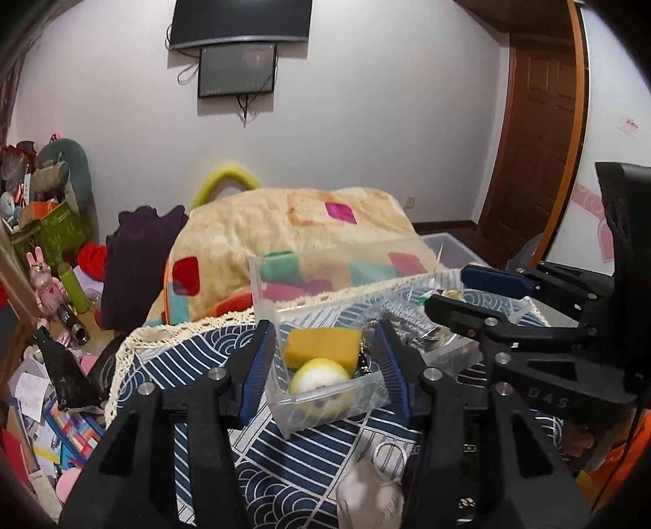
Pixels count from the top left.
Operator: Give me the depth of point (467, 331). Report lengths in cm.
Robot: 11.7 centimeters
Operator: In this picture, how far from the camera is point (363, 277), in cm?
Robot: 30.4 centimeters
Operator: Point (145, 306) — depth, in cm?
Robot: 45.7 centimeters
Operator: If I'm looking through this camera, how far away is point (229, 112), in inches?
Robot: 42.3 inches
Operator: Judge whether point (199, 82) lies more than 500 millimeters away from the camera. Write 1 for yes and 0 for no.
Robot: 1
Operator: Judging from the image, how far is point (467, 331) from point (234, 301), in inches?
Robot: 17.9 inches
